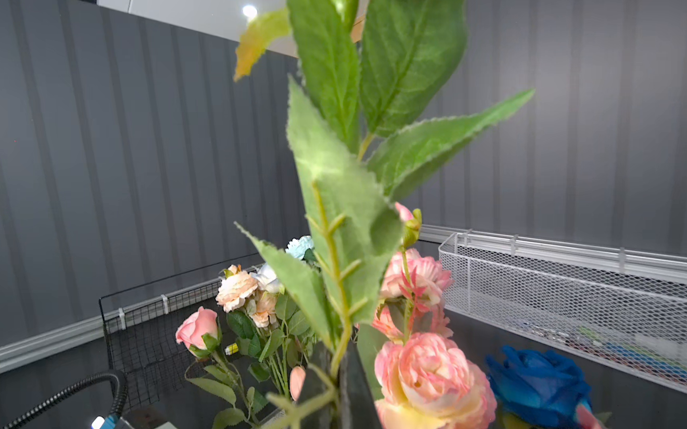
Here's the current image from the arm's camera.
Seen from the camera, the spot at pixel (258, 316) lies at a depth of 447 millimetres.
The spot at pixel (447, 231) has a depth from the camera of 612 millimetres.
In camera coordinates, the spot at pixel (84, 38) has a depth of 456 millimetres.
Between the spot at pixel (397, 387) and the spot at pixel (163, 199), the one that lies farther from the camera is the spot at pixel (163, 199).
Out of the spot at pixel (130, 18) and the spot at pixel (27, 9), the one further from the camera is the spot at pixel (130, 18).
The 3D distance between the spot at pixel (258, 316) and the spot at pixel (447, 231) comes to 431 millimetres.
